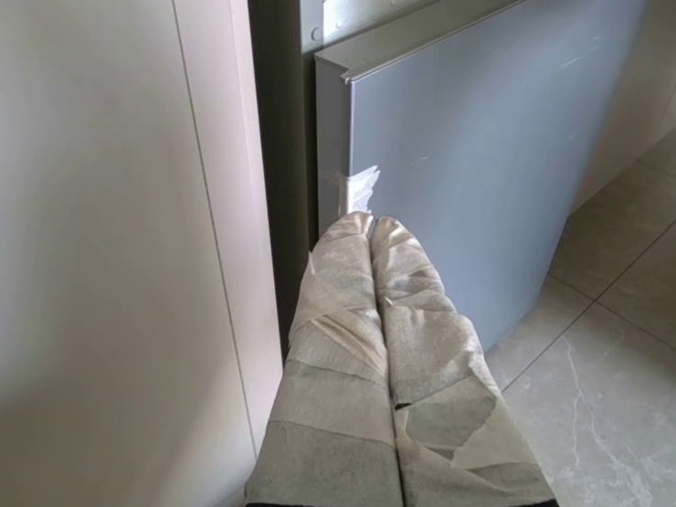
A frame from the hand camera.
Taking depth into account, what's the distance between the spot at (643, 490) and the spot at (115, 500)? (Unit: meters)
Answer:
Roughly 0.892 metres.
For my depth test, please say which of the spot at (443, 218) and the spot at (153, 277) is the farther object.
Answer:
The spot at (443, 218) sits farther back.
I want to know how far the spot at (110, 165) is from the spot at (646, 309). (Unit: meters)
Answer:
It comes to 1.273 metres.
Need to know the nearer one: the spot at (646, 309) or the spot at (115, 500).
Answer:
The spot at (115, 500) is in front.
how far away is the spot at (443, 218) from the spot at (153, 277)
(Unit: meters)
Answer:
Approximately 0.359 metres.
